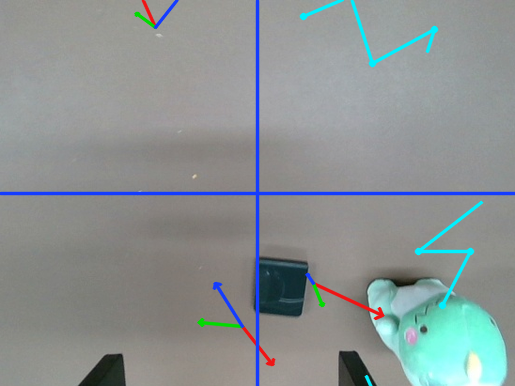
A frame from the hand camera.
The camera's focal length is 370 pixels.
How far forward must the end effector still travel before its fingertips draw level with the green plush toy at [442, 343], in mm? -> Close to 184 millimetres.
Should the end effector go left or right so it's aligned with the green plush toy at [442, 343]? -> The answer is right.
